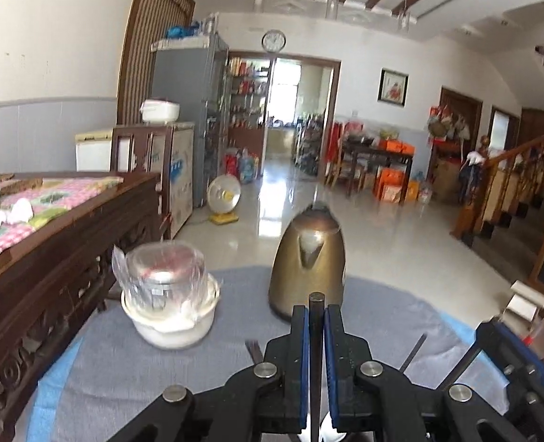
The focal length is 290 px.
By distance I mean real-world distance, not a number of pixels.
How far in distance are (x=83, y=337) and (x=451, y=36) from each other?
534.1cm

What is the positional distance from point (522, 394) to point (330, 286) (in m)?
0.452

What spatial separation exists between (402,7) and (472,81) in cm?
211.3

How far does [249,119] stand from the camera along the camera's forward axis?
4289 millimetres

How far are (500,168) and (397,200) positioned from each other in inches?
66.92

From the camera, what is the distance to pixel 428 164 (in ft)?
14.165

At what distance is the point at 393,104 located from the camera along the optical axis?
4.039 metres

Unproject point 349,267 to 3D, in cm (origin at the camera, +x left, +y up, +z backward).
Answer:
(-55.5, -33.5, -201.3)

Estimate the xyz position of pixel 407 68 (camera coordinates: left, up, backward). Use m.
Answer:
(-2.070, 2.490, -3.798)

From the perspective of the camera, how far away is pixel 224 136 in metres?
3.714

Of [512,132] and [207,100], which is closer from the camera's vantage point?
[207,100]

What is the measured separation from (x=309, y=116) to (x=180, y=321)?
14.979ft

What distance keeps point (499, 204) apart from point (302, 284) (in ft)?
10.053

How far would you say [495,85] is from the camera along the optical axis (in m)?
3.655

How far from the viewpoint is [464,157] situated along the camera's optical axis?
13.696ft

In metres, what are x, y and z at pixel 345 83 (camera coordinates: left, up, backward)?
(-1.059, 2.140, -3.991)

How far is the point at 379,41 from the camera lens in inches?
144.68

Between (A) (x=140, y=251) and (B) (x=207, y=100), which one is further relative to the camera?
(B) (x=207, y=100)

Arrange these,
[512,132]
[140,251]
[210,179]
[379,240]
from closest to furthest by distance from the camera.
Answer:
[140,251]
[379,240]
[210,179]
[512,132]

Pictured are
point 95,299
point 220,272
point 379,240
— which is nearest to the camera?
point 95,299

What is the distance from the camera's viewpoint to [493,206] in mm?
2431

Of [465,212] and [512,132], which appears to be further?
[512,132]

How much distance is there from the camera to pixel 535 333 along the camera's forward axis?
996 millimetres
